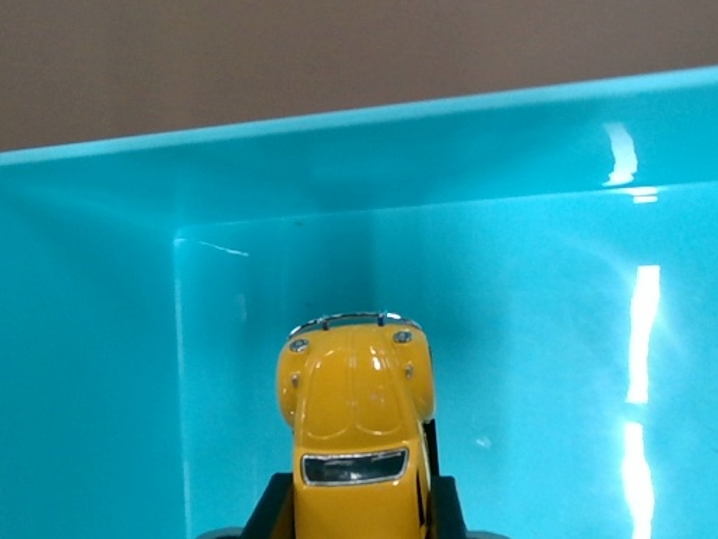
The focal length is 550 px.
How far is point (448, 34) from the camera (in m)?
0.247
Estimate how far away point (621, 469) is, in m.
0.235
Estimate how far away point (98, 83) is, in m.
0.284
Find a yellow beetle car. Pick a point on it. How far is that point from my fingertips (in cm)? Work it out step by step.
Where the fingertips would meet: at (362, 506), depth ≈ 16.4 cm
Yellow beetle car: at (354, 371), depth ≈ 14.9 cm
Forward = object depth - fingertip depth = 14.9 - 16.4 = -1.5 cm
Right of the fingertips ≈ -0.1 cm
Down from the fingertips ≈ -4.3 cm
Distance = sqrt(forward^2 + right^2 + down^2) = sqrt((-1.5)^2 + (-0.1)^2 + (-4.3)^2) = 4.6 cm
